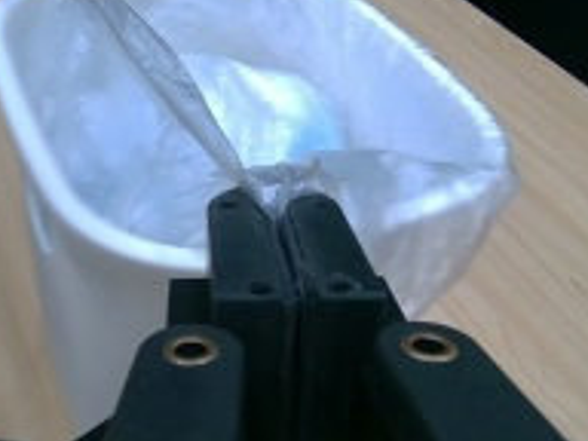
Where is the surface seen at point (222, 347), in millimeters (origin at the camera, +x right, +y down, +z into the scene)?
(-8, 14, 72)

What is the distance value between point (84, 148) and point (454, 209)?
98 millimetres

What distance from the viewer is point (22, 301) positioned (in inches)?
11.61

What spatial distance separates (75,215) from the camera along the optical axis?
120mm

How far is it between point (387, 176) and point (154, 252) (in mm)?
65

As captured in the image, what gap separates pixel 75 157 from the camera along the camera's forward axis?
0.581 ft

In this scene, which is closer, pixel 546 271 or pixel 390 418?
pixel 390 418

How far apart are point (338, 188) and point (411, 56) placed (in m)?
0.084

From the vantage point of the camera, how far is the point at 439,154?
197 mm

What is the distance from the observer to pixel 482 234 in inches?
7.12

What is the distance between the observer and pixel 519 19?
5.487ft

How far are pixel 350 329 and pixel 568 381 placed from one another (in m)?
0.294

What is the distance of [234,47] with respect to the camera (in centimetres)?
22.1

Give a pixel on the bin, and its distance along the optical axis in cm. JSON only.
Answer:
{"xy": [87, 246], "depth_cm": 12.0}

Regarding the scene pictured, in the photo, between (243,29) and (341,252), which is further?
(243,29)

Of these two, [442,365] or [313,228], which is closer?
[442,365]

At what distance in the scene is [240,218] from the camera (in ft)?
0.340

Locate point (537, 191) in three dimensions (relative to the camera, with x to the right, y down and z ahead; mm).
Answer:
(152, -19, 441)
